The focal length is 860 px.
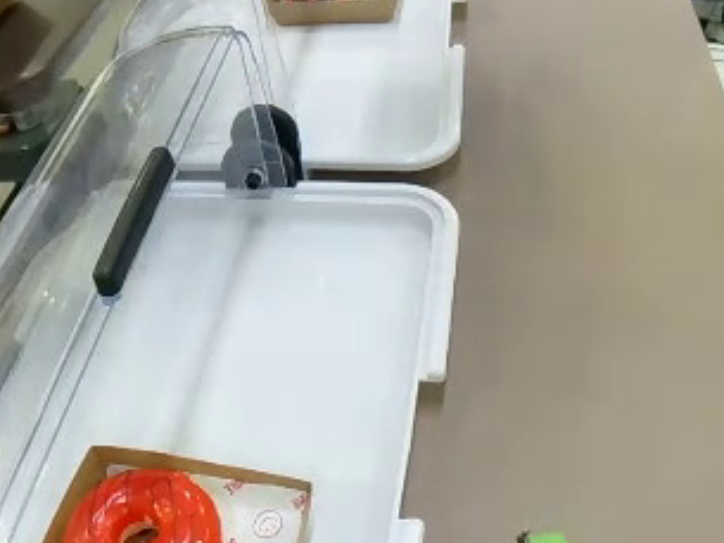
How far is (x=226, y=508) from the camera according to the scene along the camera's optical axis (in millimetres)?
479

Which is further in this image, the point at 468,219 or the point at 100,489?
the point at 468,219

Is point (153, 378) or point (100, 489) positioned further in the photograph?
point (153, 378)

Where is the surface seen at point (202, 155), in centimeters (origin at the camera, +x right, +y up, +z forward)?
(-13.2, 9.9, 71.4)

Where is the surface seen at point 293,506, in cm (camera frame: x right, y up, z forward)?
(-3.7, -13.4, 48.0)

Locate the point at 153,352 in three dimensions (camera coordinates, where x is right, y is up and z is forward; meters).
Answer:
(-0.144, -0.056, 0.585)

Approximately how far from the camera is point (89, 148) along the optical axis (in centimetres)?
45.4

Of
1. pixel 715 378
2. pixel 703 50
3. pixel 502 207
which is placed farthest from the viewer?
pixel 703 50

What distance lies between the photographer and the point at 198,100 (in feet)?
1.565

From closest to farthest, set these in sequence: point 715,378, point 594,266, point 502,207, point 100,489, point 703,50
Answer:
point 100,489 < point 715,378 < point 594,266 < point 502,207 < point 703,50

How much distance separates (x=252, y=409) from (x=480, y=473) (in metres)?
0.151

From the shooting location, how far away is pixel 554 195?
26.75 inches

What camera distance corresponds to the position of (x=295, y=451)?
1.713ft

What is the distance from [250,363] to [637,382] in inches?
10.20

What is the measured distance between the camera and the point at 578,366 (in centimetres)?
56.1

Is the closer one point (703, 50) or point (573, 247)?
point (573, 247)

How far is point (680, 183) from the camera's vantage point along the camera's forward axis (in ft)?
2.239

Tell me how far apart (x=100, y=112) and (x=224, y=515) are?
245 millimetres

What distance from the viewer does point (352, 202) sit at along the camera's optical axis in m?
0.654

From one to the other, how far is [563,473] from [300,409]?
0.171 metres

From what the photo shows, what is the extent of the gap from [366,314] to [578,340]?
147mm

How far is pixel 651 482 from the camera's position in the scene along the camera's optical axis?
496 millimetres

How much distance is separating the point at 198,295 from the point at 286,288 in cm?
6.4
